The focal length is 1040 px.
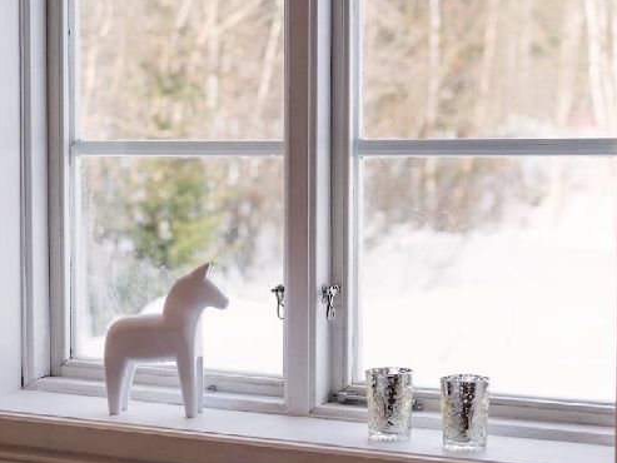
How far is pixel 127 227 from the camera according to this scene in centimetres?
196

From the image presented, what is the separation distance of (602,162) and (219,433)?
735 mm

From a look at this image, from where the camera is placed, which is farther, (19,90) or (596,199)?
(19,90)

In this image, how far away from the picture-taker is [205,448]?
1634 mm

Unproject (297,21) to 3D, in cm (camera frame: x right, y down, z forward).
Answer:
(-2, -34, 171)

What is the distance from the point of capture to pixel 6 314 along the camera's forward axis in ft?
6.40

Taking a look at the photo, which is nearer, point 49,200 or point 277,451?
point 277,451

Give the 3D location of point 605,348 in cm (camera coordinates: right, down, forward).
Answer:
(46, 18, 161)

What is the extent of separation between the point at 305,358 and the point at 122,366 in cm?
31

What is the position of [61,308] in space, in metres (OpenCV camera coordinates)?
(-0.47, 0.15, 2.02)

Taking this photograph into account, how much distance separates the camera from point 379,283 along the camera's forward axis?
1773mm

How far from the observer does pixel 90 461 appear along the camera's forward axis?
172cm

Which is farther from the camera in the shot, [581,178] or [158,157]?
[158,157]

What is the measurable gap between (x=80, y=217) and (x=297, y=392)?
573 mm

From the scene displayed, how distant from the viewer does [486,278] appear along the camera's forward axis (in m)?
1.70

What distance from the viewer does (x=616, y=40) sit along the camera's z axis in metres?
1.60

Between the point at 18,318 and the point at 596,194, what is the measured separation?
1.08 m

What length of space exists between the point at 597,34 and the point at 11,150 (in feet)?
3.49

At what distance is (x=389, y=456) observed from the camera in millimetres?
1515

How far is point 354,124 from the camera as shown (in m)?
1.77

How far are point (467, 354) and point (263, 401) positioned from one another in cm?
36
